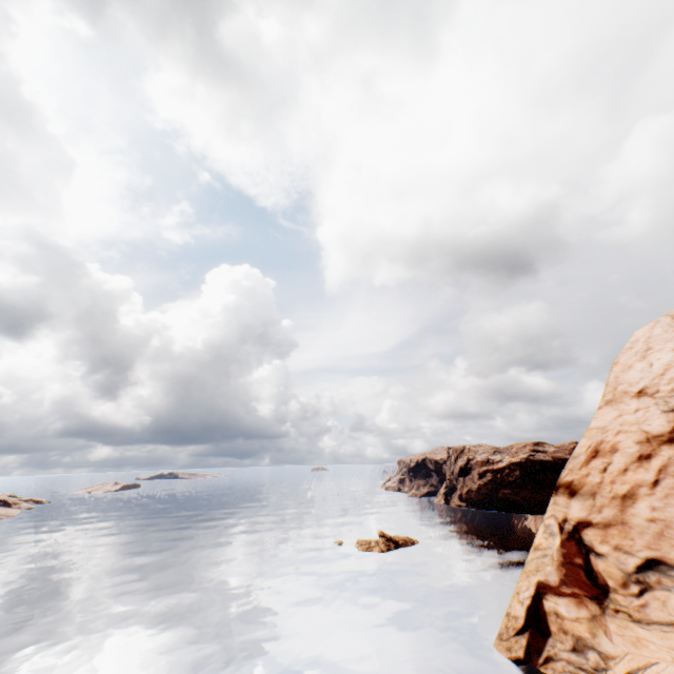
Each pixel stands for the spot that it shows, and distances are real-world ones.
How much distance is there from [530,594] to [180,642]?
28.3 m

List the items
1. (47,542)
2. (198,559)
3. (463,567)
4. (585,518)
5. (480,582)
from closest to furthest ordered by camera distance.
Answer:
(585,518), (480,582), (463,567), (198,559), (47,542)

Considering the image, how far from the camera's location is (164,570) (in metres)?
45.4

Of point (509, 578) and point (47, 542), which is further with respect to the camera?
point (47, 542)

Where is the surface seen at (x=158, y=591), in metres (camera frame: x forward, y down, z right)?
(38.25, 28.87, -20.26)

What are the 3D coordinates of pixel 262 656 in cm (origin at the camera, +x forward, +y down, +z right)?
(2530, 2399, -557)

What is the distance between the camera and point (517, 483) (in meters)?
75.9

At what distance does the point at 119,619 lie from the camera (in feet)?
104

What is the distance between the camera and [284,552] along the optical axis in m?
52.1

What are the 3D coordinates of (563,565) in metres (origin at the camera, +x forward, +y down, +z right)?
(27.95, 18.91, 18.82)

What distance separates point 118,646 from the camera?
2734 cm

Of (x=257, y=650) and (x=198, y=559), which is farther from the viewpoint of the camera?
(x=198, y=559)

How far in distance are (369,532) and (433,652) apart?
40.4 m

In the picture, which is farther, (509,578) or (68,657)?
(509,578)

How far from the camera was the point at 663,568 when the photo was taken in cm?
2544

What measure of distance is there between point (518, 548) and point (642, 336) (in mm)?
35323

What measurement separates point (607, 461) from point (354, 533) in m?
45.7

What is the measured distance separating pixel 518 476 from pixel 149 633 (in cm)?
7385

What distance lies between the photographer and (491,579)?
38875 millimetres

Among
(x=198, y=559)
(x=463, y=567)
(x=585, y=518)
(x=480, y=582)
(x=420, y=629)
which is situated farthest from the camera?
(x=198, y=559)

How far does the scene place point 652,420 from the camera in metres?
30.8

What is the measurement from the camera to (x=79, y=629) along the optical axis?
99.2 feet

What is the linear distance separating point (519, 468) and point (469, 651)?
5924 centimetres
